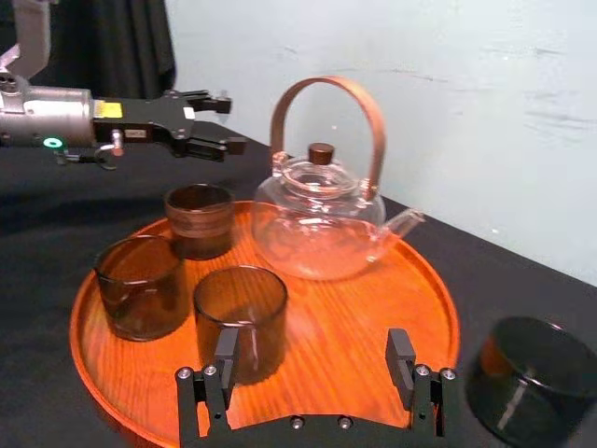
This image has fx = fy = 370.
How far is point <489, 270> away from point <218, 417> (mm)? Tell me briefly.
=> I'd say 364 mm.
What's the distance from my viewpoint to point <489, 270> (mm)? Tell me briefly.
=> It's 409 mm away.
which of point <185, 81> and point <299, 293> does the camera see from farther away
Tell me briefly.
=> That would be point <185, 81>.
